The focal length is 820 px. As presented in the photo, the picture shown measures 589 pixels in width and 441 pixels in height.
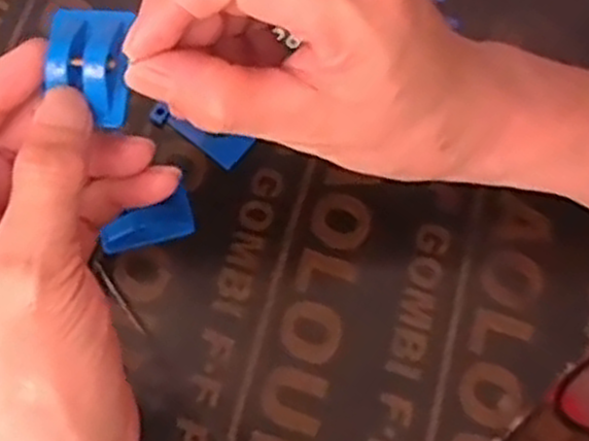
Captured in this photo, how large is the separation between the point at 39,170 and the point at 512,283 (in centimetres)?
24.1

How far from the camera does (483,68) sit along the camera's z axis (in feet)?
1.045

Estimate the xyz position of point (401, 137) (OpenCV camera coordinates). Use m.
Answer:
(0.037, -0.030, 0.301)

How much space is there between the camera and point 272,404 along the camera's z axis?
37.4cm

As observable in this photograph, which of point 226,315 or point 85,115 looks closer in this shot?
point 85,115

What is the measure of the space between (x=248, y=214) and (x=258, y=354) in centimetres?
6.8

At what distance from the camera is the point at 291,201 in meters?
0.399

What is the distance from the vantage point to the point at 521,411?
0.394 metres

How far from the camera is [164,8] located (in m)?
0.261

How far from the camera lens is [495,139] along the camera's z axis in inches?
12.51

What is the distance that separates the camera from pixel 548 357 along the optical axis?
1.315 ft

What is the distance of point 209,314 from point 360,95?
144 mm

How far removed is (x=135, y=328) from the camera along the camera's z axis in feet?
1.213

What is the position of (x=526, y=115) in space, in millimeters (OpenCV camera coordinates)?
(84, -40, 320)

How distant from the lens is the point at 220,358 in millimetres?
376

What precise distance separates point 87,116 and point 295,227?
14.0 centimetres

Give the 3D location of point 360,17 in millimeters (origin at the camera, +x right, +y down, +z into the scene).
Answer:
(21, -64, 260)

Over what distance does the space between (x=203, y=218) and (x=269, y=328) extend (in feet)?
0.288

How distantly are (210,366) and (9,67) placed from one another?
16.5 centimetres

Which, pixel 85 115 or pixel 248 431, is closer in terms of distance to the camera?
pixel 85 115
